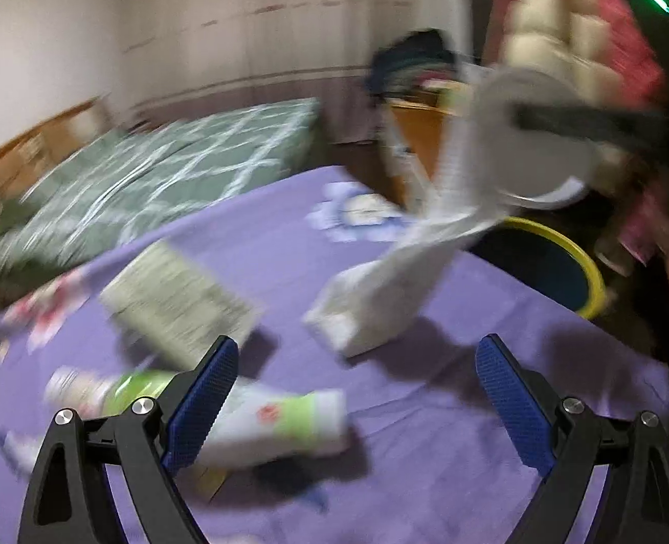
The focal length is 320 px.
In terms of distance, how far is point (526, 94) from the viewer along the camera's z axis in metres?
0.155

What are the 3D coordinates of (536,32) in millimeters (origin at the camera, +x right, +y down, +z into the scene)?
(361, -431, 353)

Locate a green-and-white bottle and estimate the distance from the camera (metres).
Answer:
[265, 421], 0.157 metres

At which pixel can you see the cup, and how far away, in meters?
[530,137], 0.168 meters

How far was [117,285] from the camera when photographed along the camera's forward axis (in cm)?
20.1

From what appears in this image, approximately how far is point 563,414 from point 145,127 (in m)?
3.514

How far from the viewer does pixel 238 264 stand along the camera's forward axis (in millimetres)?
328

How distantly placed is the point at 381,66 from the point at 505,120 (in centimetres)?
235.0

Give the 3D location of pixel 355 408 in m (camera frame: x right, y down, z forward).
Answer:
(0.013, 0.093, 0.200)

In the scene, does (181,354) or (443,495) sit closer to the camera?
(443,495)

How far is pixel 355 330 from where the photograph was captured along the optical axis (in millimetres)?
223

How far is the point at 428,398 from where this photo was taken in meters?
0.199

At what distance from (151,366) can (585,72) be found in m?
0.668

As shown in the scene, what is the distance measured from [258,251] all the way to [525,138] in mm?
284

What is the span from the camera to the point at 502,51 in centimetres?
52.8

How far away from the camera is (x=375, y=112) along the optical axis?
2.599m

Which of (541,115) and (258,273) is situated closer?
(541,115)

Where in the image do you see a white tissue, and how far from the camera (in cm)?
[393,278], 19.2 cm

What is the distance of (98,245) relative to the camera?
75.2 centimetres

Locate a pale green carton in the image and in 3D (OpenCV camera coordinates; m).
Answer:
(177, 297), at (-0.118, 0.020, 0.214)
